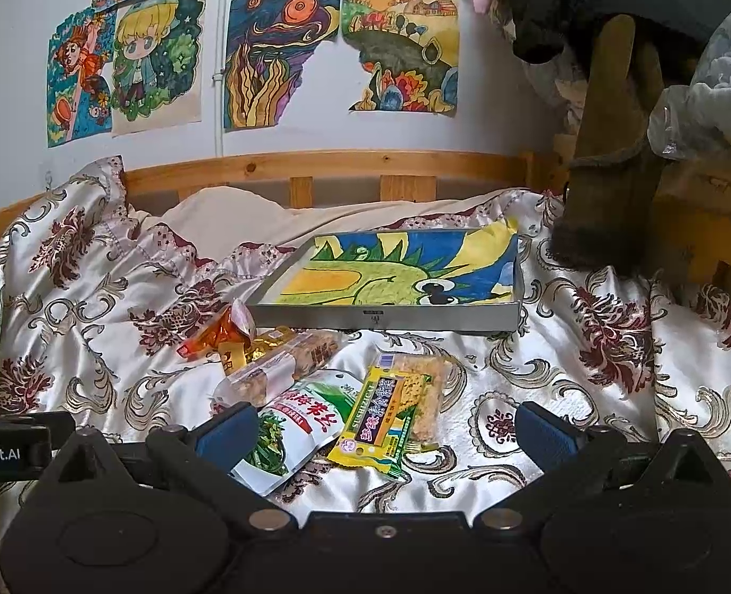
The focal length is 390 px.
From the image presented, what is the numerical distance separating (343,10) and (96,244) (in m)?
0.710

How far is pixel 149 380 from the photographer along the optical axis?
38.2cm

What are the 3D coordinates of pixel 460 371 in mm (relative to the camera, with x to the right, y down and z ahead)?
(96, 75, 388)

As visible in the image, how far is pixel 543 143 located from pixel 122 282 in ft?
3.025

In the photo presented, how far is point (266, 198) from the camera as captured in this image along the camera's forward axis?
2.704 feet

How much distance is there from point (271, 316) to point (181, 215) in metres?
0.387

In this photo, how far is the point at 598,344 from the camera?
367mm

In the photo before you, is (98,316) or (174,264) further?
(174,264)

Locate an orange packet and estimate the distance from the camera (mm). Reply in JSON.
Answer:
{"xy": [218, 336], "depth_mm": 444}

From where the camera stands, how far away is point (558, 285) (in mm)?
462

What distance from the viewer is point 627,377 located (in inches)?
12.84

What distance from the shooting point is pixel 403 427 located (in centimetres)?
30.8

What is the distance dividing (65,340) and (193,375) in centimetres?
19.6

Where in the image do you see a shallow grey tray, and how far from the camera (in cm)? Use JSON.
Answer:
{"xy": [382, 315], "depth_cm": 46.4}

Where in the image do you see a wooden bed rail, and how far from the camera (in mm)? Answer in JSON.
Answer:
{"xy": [328, 164], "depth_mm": 801}

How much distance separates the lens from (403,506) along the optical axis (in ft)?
0.798

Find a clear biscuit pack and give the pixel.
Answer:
[281, 365]

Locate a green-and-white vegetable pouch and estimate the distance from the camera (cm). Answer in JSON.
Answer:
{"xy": [290, 430], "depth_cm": 30.3}

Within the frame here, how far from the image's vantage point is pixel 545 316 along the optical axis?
1.546 ft

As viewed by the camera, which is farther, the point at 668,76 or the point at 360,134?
the point at 360,134

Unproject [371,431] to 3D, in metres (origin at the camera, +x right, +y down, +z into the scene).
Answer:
(0.004, 0.108, 0.308)

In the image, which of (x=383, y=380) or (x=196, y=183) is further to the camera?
(x=196, y=183)

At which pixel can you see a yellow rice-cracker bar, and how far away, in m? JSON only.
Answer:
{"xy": [387, 415], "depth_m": 0.319}
